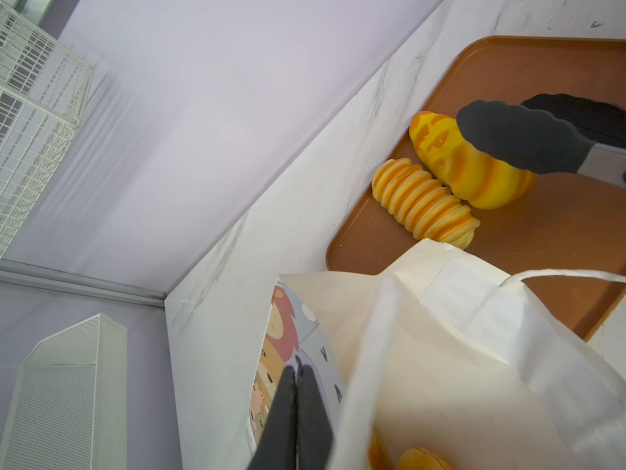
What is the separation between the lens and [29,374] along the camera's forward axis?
14.75 inches

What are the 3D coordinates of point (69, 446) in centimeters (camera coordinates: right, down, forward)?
(-35.1, 28.4, 36.4)

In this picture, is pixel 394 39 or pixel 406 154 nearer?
pixel 406 154

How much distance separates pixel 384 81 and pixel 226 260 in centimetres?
44.0

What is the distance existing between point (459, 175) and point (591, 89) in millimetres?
160

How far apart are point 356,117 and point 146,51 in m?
0.333

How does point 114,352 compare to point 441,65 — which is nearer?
point 114,352

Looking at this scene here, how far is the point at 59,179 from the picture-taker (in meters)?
0.398

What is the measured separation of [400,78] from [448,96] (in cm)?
9.8

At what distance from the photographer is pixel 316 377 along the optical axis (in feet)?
0.289

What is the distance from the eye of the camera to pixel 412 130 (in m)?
0.374

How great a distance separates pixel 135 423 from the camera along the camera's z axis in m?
0.456

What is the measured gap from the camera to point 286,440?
6.3 cm

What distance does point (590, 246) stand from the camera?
0.263 m

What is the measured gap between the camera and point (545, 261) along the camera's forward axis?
276mm

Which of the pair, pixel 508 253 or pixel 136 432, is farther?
pixel 136 432

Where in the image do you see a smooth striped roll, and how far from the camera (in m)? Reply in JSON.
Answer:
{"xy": [464, 167], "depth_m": 0.309}

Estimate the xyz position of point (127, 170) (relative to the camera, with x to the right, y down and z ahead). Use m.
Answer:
(-0.320, -0.103, 0.436)
